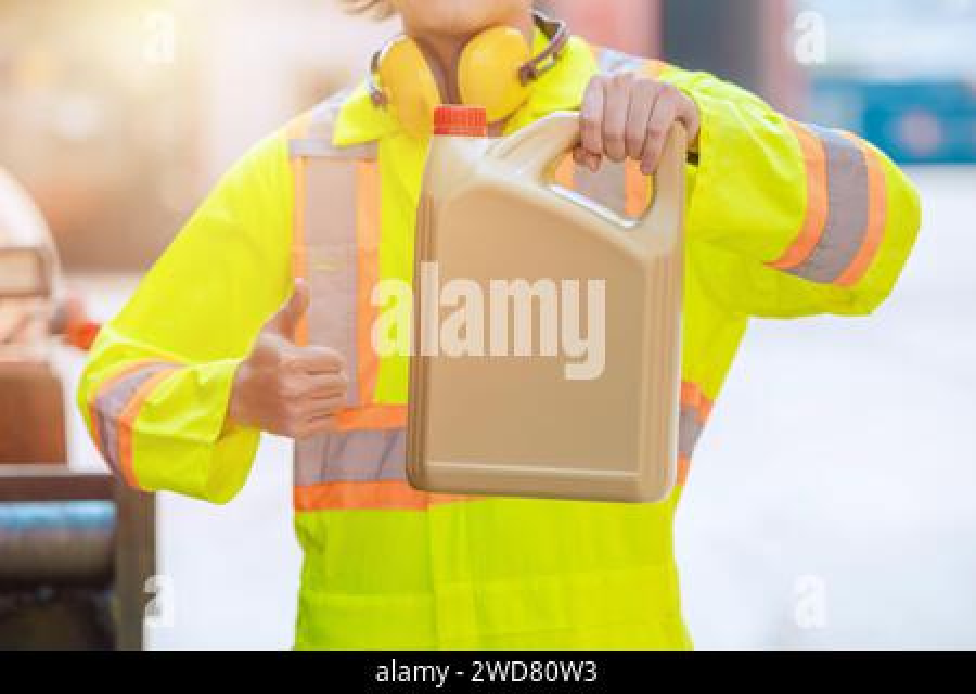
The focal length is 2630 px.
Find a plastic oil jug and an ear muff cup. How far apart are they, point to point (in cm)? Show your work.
Plastic oil jug: pixel (543, 324), depth: about 182.6 cm
Ear muff cup: pixel (408, 85), depth: about 201.0 cm
Offset across the image: about 20.9 cm
Depth offset = 201.0 - 182.6 = 18.4 cm
Total distance = sqrt(offset across the image^2 + depth offset^2) = sqrt(20.9^2 + 18.4^2) = 27.8 cm
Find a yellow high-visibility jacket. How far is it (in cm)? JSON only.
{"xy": [489, 549], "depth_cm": 204.3}
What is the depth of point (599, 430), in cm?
182.8
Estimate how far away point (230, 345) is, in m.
2.110
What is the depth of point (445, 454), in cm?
184.5
